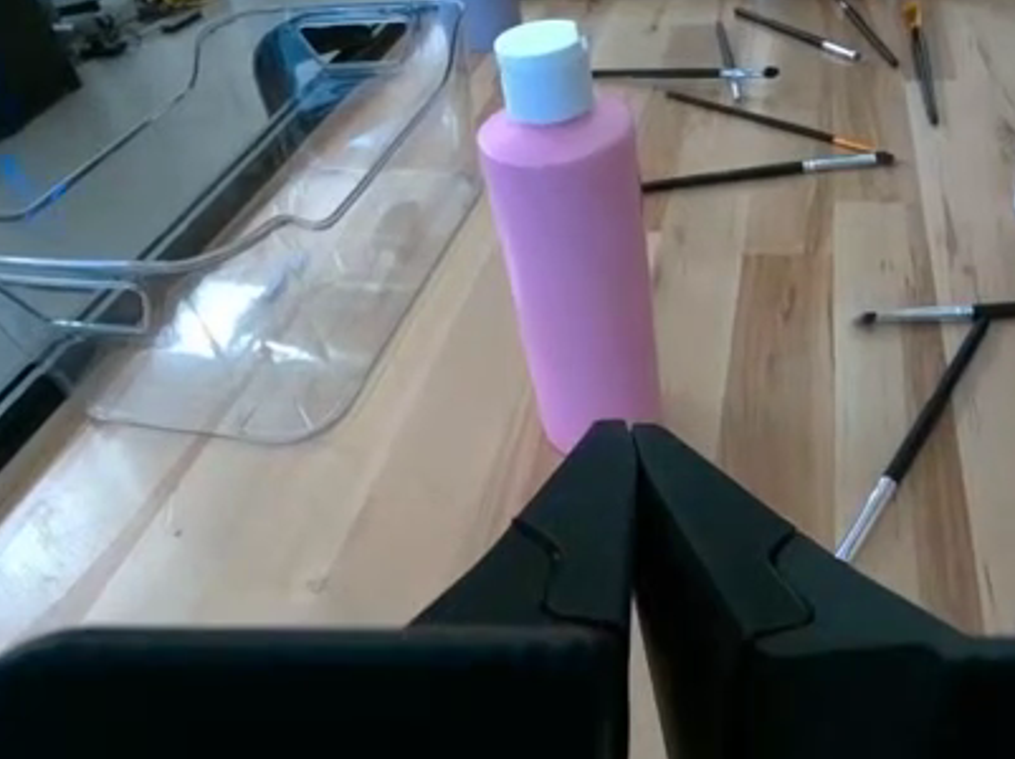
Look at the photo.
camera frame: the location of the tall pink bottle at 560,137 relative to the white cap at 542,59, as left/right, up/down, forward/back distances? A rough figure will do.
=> 5 millimetres right, 19 millimetres down, 14 millimetres forward
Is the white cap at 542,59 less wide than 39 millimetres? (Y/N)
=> Y
